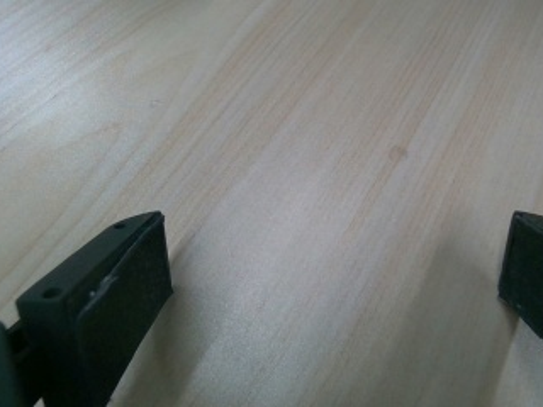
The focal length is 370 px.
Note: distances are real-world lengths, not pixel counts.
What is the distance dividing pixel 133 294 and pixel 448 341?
0.08 metres

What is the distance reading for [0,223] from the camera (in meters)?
0.12

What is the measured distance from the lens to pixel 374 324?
95mm

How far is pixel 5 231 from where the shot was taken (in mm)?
116

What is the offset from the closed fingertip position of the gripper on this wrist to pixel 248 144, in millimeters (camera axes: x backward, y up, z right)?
(-12, 27, -25)

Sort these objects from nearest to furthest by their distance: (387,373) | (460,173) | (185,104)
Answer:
(387,373) → (460,173) → (185,104)

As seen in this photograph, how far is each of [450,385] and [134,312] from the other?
7.6 cm

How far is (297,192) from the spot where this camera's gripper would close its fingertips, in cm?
1.5

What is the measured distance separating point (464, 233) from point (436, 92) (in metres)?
0.06

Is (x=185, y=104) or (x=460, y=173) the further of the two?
(x=185, y=104)

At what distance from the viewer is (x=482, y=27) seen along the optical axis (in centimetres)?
14.4

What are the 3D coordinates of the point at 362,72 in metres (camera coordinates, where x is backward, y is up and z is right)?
(-0.137, 0.050, 0.034)

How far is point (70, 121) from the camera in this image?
0.13 metres

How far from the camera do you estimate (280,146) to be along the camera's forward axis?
124mm

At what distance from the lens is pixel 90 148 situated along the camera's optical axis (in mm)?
128

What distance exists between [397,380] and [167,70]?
0.13 m

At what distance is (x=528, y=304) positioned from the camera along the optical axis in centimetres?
7.4

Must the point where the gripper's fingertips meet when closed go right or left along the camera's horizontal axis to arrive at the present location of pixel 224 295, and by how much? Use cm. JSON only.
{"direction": "left", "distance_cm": 3.0}

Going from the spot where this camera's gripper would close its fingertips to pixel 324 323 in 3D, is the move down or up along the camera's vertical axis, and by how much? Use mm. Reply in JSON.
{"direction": "down", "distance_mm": 24}

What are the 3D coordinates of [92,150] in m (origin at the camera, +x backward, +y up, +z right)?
(-0.128, 0.018, -0.060)

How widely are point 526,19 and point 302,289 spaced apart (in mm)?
147

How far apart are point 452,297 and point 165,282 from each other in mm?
76

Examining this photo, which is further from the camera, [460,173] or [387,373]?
[460,173]

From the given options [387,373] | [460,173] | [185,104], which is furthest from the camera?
[185,104]

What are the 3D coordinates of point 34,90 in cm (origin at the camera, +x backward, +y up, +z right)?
(-14.3, 4.2, -8.8)

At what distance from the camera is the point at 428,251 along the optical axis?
103 millimetres
